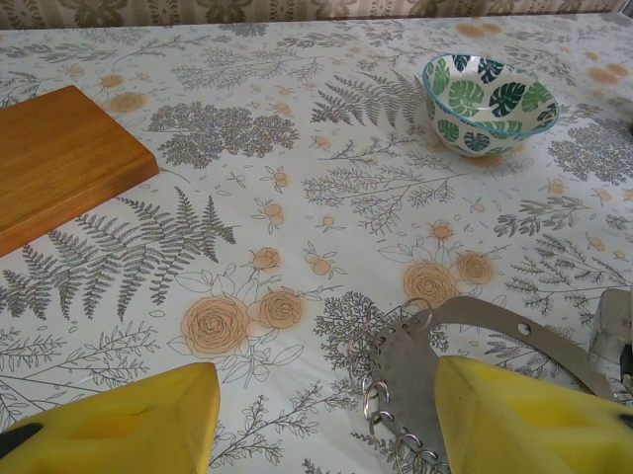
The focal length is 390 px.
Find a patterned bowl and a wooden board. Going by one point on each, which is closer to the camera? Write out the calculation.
Patterned bowl: pixel (487, 106), depth ≈ 38.8 cm
Wooden board: pixel (69, 158), depth ≈ 27.9 cm
Comparison: 27.9 < 38.8
Closer to the camera: wooden board
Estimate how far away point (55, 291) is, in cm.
23.6
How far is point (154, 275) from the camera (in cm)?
25.1
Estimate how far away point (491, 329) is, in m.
0.257
